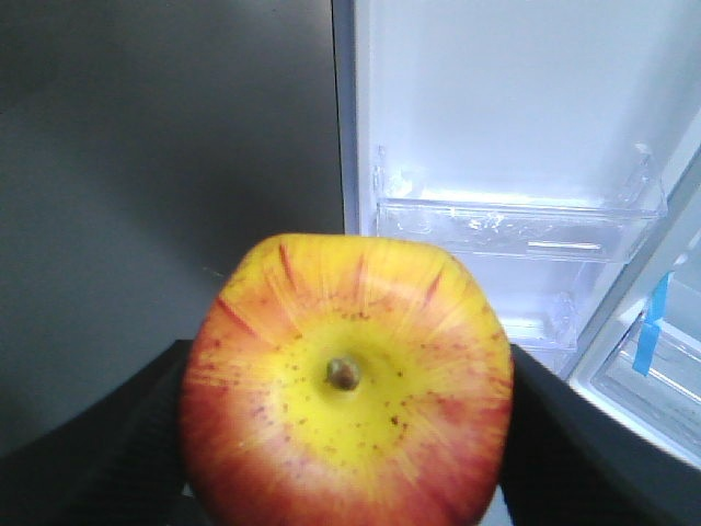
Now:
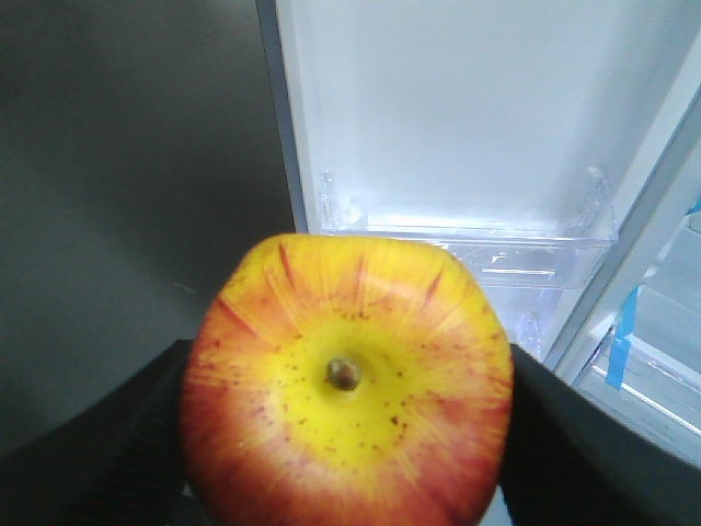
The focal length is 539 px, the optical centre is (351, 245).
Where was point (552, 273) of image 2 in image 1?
[596, 247]
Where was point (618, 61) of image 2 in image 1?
[672, 38]
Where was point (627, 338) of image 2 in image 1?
[656, 323]
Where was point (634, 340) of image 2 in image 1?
[664, 325]
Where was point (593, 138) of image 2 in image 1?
[642, 115]
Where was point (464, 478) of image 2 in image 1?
on the gripper
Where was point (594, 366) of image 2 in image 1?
[622, 351]
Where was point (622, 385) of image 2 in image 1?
[650, 370]
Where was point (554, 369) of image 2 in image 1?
[583, 354]
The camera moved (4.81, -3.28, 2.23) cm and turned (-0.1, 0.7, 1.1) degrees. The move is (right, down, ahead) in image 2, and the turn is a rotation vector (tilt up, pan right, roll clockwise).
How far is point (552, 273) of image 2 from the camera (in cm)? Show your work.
In image 1: (596, 247)
Lens distortion: small
Corrected for the turn = (596, 247) rotated by (0.1, -0.7, -1.1) degrees = (588, 241)
Parallax in x = 588 - 552 = 36 px
Pixels from centre = 588 - 351 = 237 px
Depth = (focal length × move right - pixels from centre × move ahead) / parallax = (539 × 4.81 - 237 × 2.23) / 36 = (2592.59 - 528.51) / 36 = 2064.08 / 36 = 57.3 cm
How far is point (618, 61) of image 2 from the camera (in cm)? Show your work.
In image 1: (672, 38)
Lens distortion: small
Corrected for the turn = (672, 38) rotated by (0.1, -0.7, -1.1) degrees = (659, 32)
Parallax in x = 659 - 618 = 41 px
Pixels from centre = 659 - 351 = 308 px
Depth = (focal length × move right - pixels from centre × move ahead) / parallax = (539 × 4.81 - 308 × 2.23) / 41 = (2592.59 - 686.84) / 41 = 1905.75 / 41 = 46.5 cm
